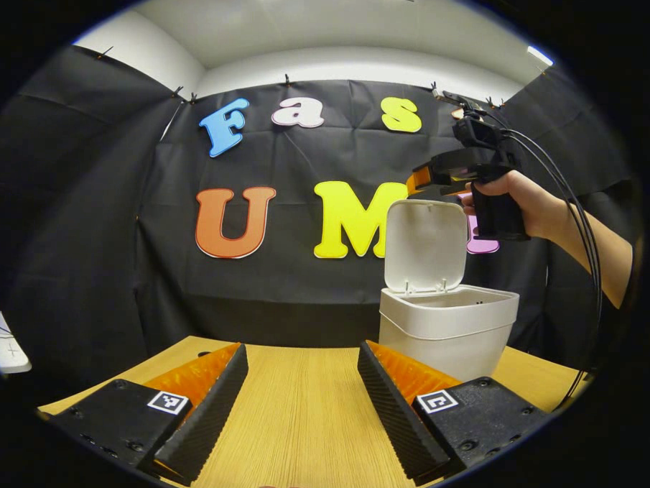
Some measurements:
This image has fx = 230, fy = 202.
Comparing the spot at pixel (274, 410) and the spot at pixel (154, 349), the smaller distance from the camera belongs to the spot at pixel (274, 410).
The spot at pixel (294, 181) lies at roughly 0.768 m from the camera.
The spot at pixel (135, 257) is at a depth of 0.611 m.
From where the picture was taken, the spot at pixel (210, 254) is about 0.706 m away.
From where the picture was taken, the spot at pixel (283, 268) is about 0.716 m away.
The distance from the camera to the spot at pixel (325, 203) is 0.755 m.
